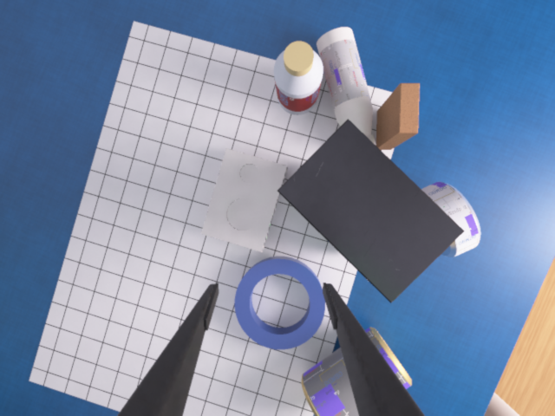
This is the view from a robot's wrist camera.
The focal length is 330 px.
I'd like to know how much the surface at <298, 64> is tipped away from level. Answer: approximately 0 deg
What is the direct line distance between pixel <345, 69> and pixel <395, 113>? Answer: approximately 87 mm
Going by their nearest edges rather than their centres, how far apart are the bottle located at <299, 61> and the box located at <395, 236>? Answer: approximately 71 mm
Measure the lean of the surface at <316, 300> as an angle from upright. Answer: approximately 90 deg
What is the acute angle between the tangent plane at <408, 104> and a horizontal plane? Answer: approximately 0 deg
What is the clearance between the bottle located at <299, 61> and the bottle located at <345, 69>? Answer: approximately 10 mm
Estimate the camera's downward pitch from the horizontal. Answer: approximately 87 deg
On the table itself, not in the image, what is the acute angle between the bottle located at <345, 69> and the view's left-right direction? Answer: approximately 75 deg
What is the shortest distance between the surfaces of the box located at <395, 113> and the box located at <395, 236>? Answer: approximately 64 mm
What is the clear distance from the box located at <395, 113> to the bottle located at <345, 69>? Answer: approximately 6 mm
